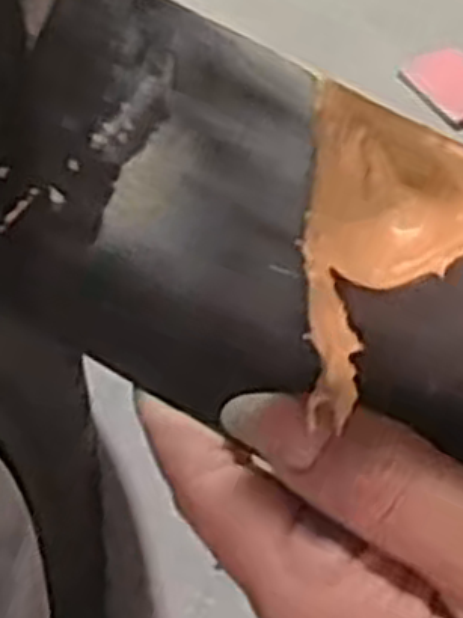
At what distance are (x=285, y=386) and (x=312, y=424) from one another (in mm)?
16

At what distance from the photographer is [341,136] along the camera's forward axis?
21.2 centimetres

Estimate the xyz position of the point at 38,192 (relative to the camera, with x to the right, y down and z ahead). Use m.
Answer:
(-0.043, -0.025, 0.243)

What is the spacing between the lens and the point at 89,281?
0.778 feet

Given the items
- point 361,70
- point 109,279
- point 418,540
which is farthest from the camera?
point 361,70

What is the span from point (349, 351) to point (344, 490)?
0.096 ft

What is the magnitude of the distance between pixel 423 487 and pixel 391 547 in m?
0.01

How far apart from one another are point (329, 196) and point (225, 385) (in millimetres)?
45

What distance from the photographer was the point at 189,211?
9.04 inches

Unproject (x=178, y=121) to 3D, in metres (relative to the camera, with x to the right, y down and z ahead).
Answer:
(-0.011, -0.039, 0.232)

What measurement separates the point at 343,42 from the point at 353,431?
3.250 ft

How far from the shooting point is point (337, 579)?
0.19 meters

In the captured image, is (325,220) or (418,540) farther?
(325,220)

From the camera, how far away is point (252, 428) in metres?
0.22

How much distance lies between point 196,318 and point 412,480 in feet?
0.20

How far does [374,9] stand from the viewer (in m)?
1.18

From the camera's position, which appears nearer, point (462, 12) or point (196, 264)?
point (196, 264)

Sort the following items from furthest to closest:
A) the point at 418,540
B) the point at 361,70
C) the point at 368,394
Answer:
the point at 361,70 → the point at 368,394 → the point at 418,540

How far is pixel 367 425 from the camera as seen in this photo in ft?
0.67

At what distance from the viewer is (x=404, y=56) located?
112.7 centimetres

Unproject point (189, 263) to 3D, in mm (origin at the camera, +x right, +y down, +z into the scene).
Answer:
(-9, -9, 229)

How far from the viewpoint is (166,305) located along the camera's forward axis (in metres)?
0.23

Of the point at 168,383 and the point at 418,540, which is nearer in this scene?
the point at 418,540
